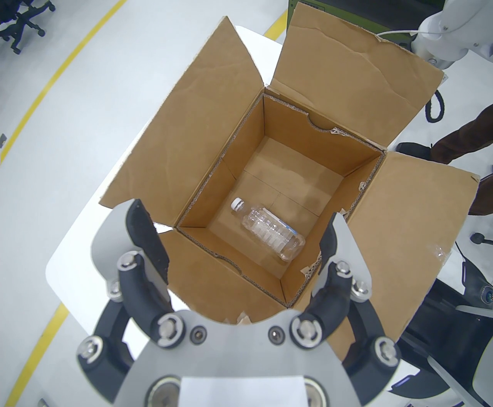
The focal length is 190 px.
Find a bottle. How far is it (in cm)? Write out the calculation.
Pixel: (269, 229)
Endpoints: (257, 237), (274, 215)
Span in pixels = √((274 - 257)² + (237 - 215)²) = 28 px
True span ≈ 6.5 cm
Distance from the camera = focal length · true span / span in pixels = 190 · 6.5 / 28 = 44.1 cm
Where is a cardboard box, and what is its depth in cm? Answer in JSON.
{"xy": [300, 146], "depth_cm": 43.0}
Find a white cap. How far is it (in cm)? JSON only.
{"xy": [237, 201], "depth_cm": 42.8}
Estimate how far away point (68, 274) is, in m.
0.514
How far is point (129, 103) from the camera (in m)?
1.316
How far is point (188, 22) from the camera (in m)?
1.353
